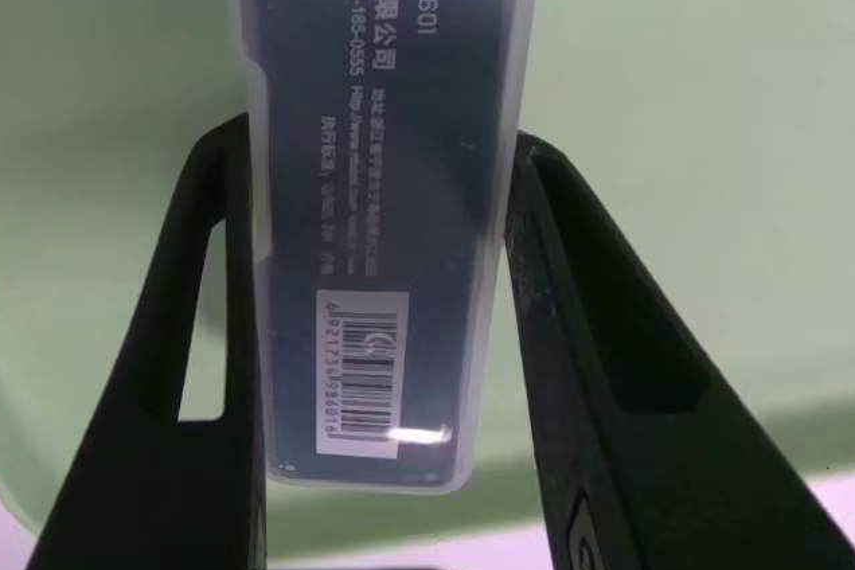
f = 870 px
gripper aperture needed for the white barcode sticker at (363,370), in cm? Leave out the unit.
1.5
Guess how far the white barcode sticker at (363,370) is from the lens. (in cm) Leave out the unit.
15.6
